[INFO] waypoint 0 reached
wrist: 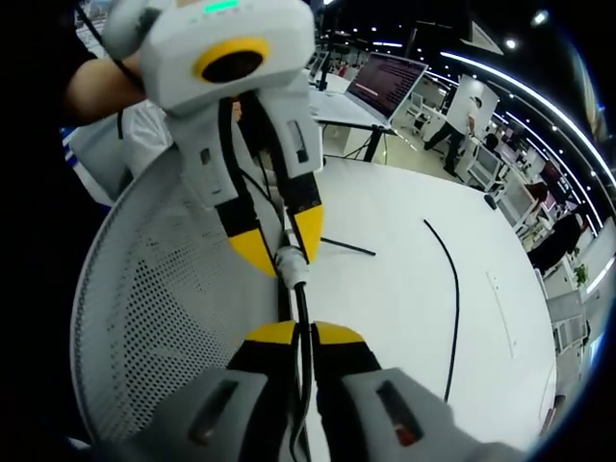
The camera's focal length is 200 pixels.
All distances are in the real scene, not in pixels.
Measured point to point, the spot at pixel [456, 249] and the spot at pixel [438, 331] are 26.5 cm apart.
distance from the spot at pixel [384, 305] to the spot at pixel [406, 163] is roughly 291.2 cm
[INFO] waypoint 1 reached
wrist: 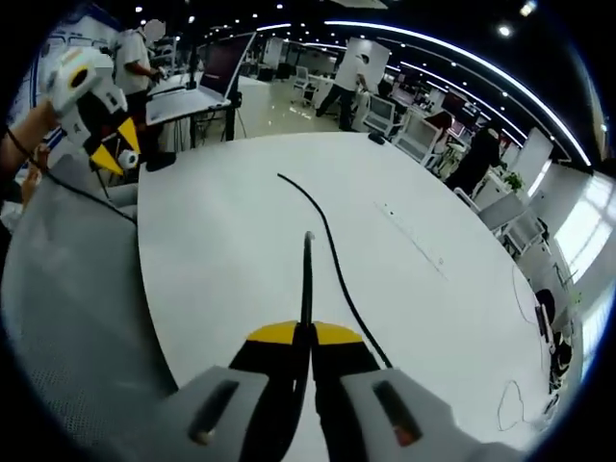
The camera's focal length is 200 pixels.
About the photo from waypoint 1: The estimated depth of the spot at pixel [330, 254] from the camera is 39.2 cm.
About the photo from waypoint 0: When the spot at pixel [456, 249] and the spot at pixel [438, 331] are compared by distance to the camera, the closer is the spot at pixel [438, 331].
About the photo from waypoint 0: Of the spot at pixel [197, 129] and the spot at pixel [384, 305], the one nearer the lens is the spot at pixel [197, 129].
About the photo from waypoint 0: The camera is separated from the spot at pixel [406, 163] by 263.0 cm.
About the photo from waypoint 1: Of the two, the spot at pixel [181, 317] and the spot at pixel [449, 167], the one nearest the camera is the spot at pixel [181, 317].
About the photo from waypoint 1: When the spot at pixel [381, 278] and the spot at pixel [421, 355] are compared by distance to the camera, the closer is the spot at pixel [421, 355].
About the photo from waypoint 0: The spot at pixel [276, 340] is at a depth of 8.5 cm.
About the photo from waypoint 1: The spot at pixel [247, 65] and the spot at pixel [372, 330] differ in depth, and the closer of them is the spot at pixel [372, 330].
